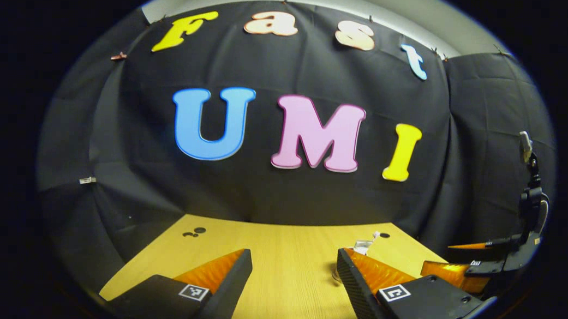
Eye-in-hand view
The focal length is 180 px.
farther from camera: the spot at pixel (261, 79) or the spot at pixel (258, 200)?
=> the spot at pixel (258, 200)
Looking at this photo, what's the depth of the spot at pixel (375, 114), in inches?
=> 24.0 inches
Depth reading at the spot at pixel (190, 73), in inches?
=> 20.8 inches
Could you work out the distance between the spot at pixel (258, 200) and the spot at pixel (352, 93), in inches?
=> 23.8 inches
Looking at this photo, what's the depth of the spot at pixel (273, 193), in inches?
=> 26.3 inches
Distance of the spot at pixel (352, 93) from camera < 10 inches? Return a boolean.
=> false
